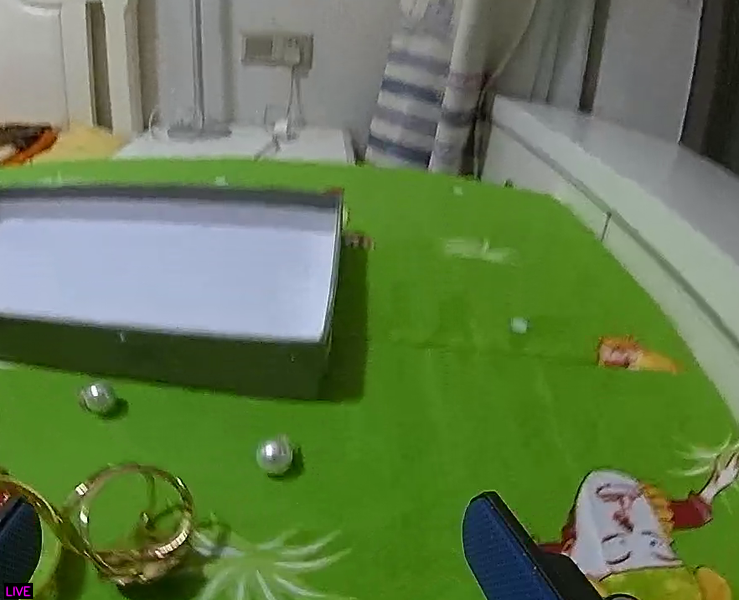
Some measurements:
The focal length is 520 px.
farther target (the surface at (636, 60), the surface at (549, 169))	The surface at (636, 60)
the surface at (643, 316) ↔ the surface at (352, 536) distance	27.0cm
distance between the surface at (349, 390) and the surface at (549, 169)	46.1cm
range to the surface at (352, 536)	16.2cm
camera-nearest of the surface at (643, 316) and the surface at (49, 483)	The surface at (49, 483)
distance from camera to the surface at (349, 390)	22.6cm
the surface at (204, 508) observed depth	16.3cm
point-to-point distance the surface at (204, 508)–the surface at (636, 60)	94.2cm
